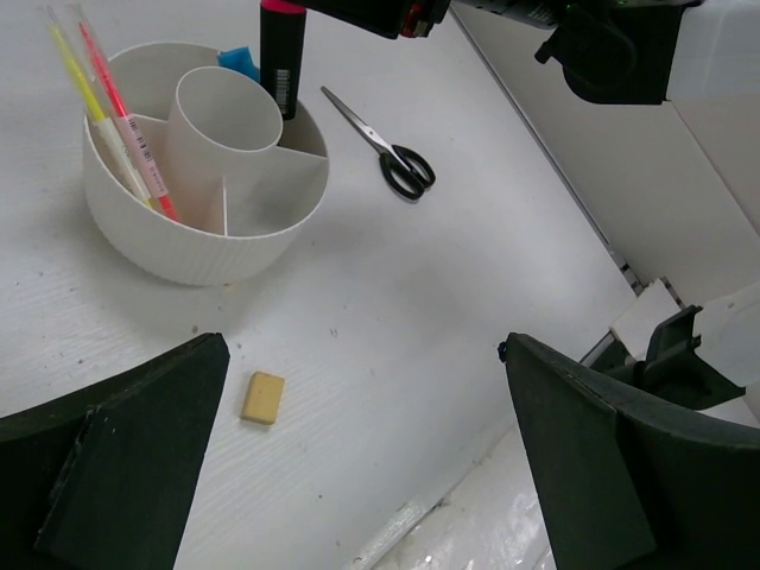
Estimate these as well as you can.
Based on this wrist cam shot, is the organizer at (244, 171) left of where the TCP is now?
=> Yes.
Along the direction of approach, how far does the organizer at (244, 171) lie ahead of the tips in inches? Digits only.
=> 5.8
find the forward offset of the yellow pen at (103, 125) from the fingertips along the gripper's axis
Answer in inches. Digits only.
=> 5.9
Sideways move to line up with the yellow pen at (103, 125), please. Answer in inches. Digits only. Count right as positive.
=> -5.8
